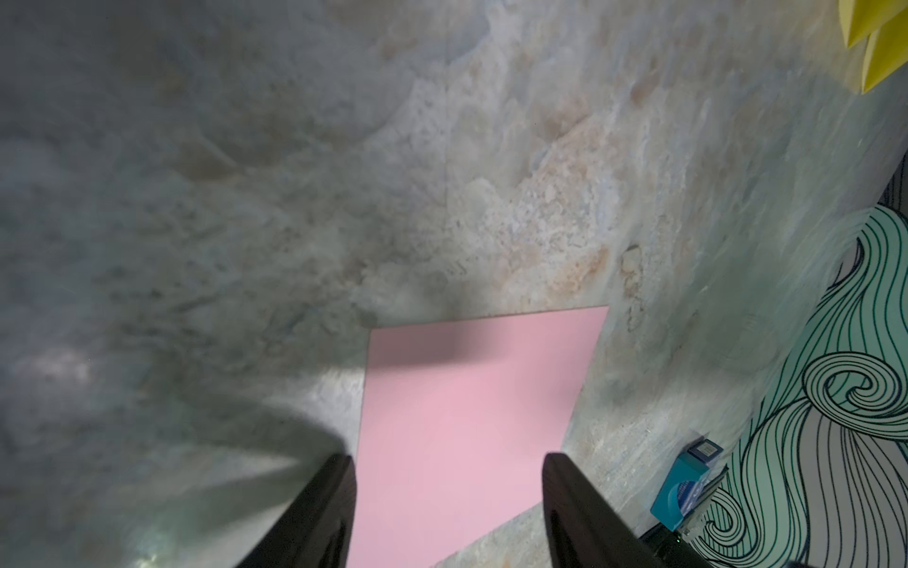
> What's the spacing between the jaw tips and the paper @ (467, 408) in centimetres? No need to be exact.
Approximately 3 centimetres.
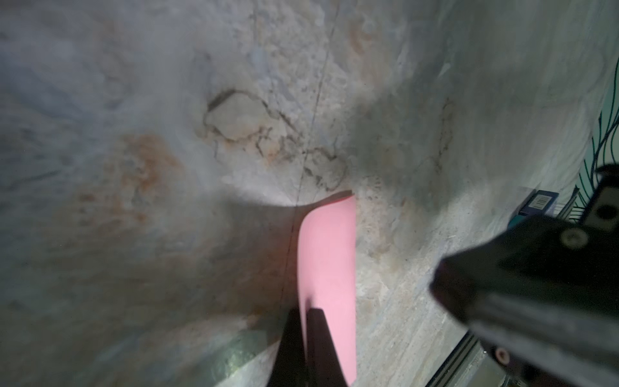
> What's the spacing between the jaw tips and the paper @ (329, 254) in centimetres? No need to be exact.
Approximately 3 centimetres.
